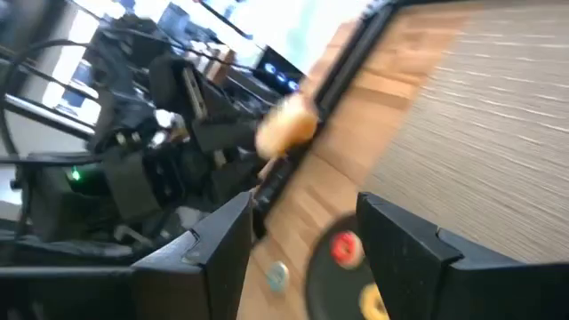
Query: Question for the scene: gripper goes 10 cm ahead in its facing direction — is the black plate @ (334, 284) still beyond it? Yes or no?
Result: Yes.
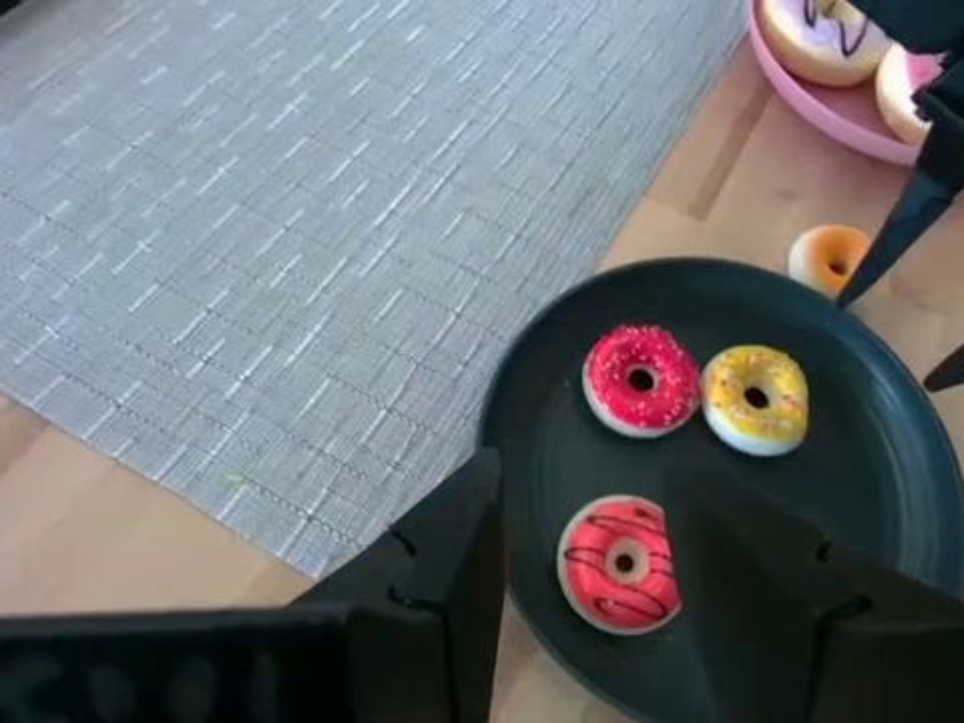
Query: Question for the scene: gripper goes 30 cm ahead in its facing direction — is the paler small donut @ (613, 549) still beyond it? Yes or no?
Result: No.
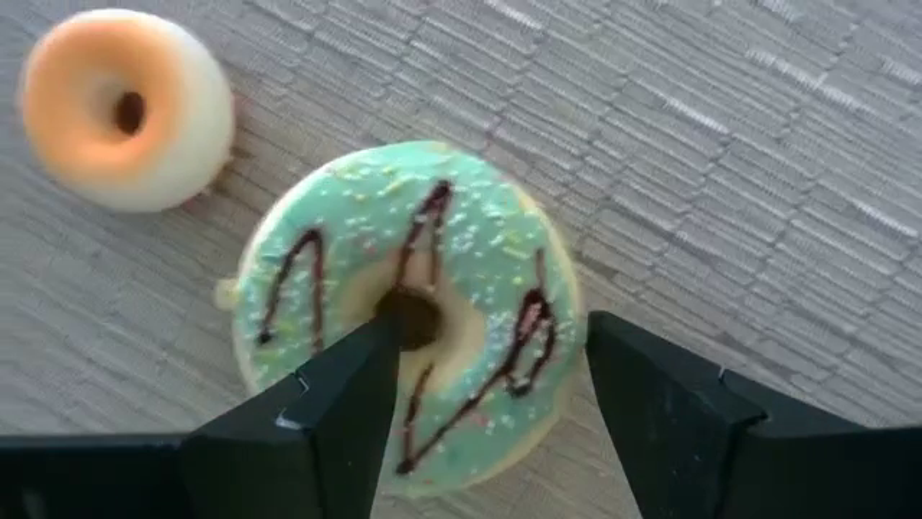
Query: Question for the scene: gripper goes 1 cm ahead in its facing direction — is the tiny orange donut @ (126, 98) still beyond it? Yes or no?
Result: Yes.
